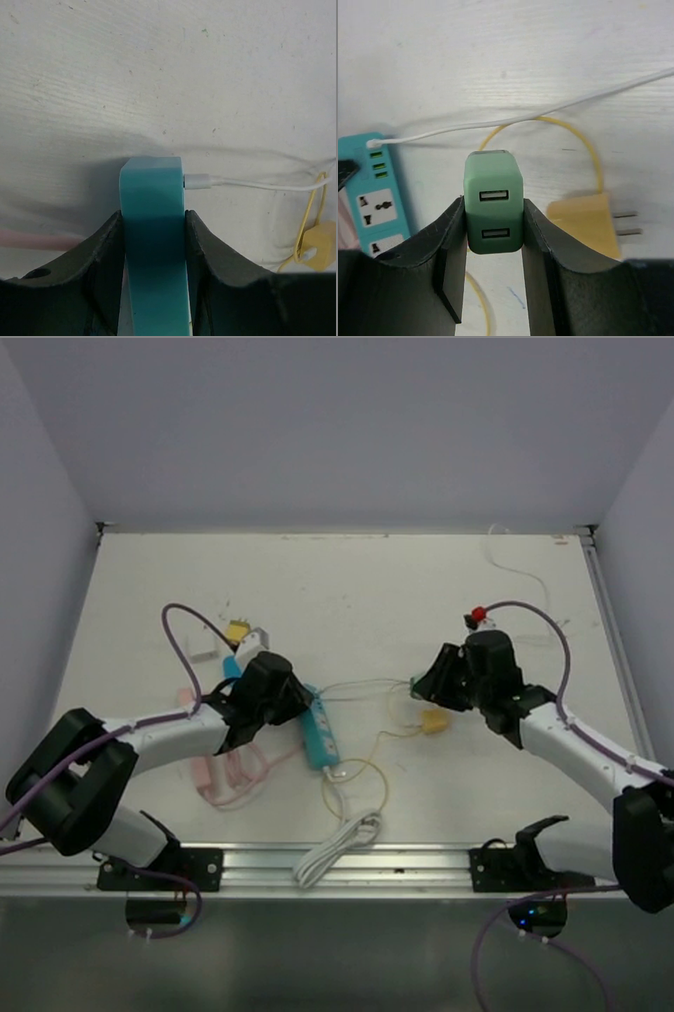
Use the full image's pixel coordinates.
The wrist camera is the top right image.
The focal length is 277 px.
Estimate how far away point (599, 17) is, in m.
0.184
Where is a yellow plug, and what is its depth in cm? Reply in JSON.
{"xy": [586, 224], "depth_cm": 18.0}
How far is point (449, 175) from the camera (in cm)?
27.4
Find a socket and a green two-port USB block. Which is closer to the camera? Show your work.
Socket: at (377, 196), depth ≈ 28.0 cm
Green two-port USB block: at (493, 204), depth ≈ 12.3 cm
Depths: 12.3 < 28.0
Answer: green two-port USB block
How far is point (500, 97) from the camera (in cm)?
23.2
